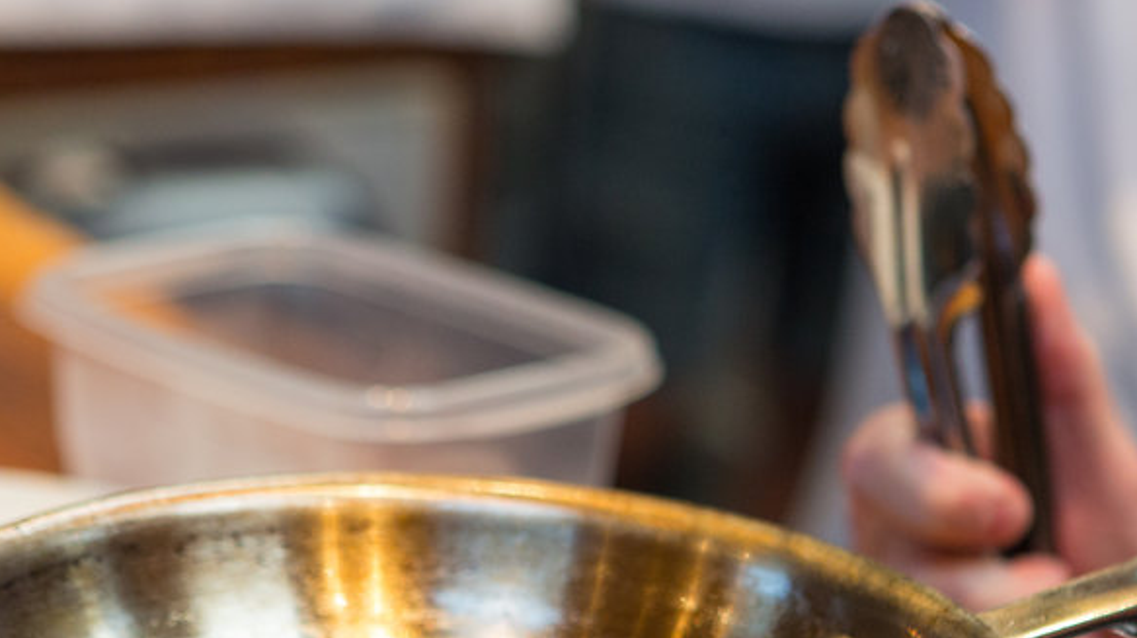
- Measure the width of the metal tongs at column 948, row 235 from the image.
- about 4.5 cm
- What distance separates the metal tongs at column 948, row 235 from the camera?
- about 73.2 cm
